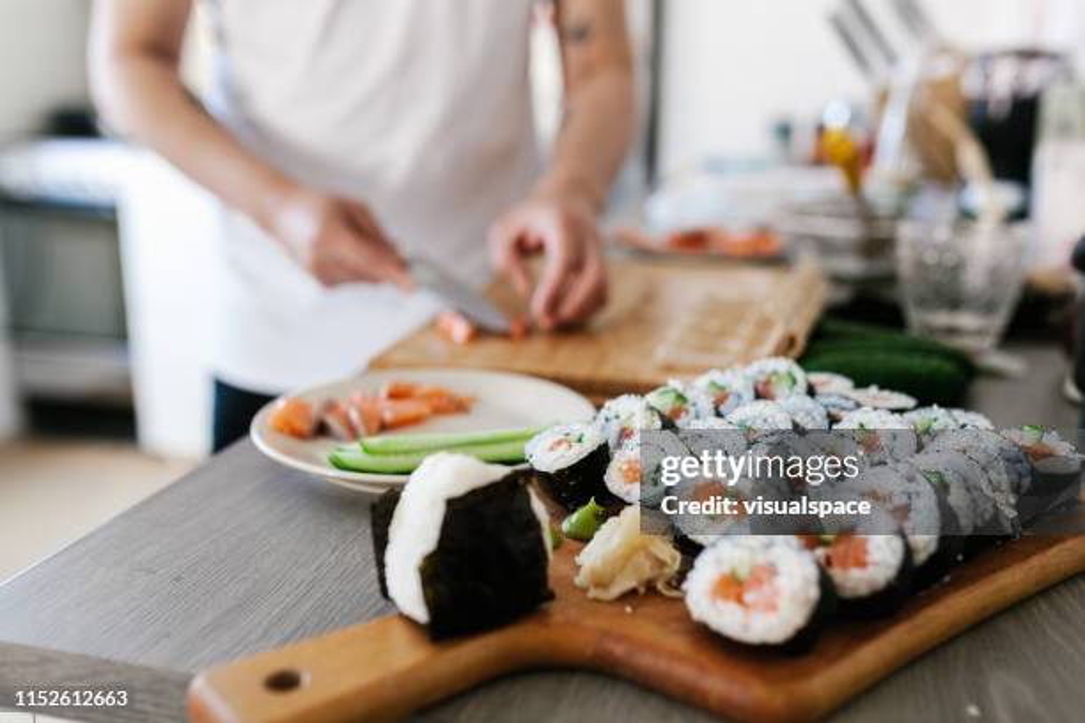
Which one is closer up, the sushi roll near column 463, row 546 or the white plate near column 474, row 383?
Answer:
The sushi roll.
Please estimate how far the point at column 465, row 557 lies from the white plate near column 474, row 383.
Answer:
Roughly 31.8 centimetres.
For the point at column 465, row 557 and the point at column 451, row 100, which is farther from the camera?
Answer:
The point at column 451, row 100.
what is distance of the cucumber slice near column 415, row 458 to the camera
Answer:
Roughly 91.8 centimetres.
How much distance separates the camera from the point at column 126, row 543?
Answer:
Roughly 87.8 centimetres.
If I'm looking through this camera, how far away is the point at column 802, row 440?
Answer:
Roughly 84.0 centimetres.
